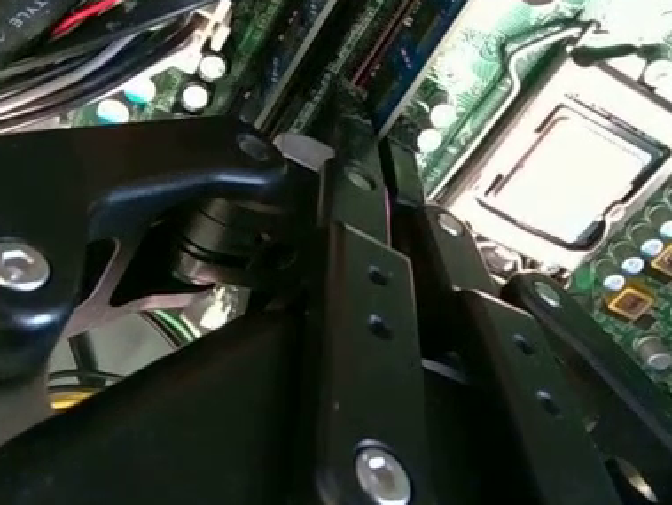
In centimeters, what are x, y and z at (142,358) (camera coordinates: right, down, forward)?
(-6.6, 3.6, 24.1)

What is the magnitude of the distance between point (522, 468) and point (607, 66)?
11.9 centimetres

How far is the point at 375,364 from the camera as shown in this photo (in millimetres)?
78

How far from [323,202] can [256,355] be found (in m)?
0.037

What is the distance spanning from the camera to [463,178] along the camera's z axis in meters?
0.182

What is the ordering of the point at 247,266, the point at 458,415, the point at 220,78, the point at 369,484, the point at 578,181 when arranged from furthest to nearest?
the point at 578,181 → the point at 220,78 → the point at 247,266 → the point at 458,415 → the point at 369,484

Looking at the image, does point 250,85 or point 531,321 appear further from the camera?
point 250,85

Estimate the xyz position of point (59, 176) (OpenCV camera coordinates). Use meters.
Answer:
(-0.033, -0.009, 0.083)

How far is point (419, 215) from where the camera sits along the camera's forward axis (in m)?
0.128

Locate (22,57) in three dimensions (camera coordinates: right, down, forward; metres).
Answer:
(-0.049, -0.030, 0.105)

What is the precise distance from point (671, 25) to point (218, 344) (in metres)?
0.138

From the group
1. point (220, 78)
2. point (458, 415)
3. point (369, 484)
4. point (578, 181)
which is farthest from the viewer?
point (578, 181)

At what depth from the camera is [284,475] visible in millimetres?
69

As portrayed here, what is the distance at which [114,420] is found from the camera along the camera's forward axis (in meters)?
0.065

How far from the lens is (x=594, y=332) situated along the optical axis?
11.8 cm

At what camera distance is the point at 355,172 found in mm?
124

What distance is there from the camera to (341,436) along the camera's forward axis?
0.067m

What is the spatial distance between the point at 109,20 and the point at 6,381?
61mm

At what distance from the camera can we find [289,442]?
0.238ft

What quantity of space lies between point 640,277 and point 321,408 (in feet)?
0.545

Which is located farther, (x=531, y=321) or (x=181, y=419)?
(x=531, y=321)

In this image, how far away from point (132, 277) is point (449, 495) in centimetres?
5.5
